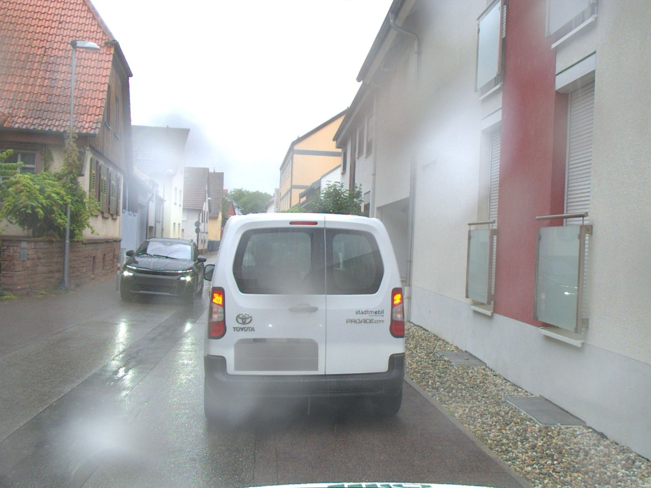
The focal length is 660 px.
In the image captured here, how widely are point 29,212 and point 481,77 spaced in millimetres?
11068

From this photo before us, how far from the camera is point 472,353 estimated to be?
9.43m

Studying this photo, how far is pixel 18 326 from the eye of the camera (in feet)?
36.8

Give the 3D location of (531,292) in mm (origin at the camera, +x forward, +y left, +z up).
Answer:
(7320, -2320, -519)

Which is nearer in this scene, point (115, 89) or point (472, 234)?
point (472, 234)

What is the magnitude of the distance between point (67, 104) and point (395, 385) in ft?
55.7

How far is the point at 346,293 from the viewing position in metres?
5.53

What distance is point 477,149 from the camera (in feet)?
31.6

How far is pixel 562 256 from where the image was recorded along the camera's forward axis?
6777mm

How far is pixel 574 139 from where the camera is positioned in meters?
6.78

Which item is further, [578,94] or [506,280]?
[506,280]

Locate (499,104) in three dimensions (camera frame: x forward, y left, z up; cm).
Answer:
(874, -234, 178)

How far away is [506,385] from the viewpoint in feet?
24.8

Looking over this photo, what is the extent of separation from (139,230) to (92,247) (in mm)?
20630

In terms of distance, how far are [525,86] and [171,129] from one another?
55.3 metres

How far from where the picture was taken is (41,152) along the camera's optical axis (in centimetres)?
1882

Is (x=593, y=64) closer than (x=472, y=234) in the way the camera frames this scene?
Yes

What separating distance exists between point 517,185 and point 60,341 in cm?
689

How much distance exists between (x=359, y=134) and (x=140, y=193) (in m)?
17.4

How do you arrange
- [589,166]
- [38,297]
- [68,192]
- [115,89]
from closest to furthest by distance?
1. [589,166]
2. [38,297]
3. [68,192]
4. [115,89]

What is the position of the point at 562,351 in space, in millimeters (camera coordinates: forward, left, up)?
(6537, -2378, -1034)

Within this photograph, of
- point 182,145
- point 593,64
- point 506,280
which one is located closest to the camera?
point 593,64

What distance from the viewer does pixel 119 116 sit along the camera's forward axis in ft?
82.7
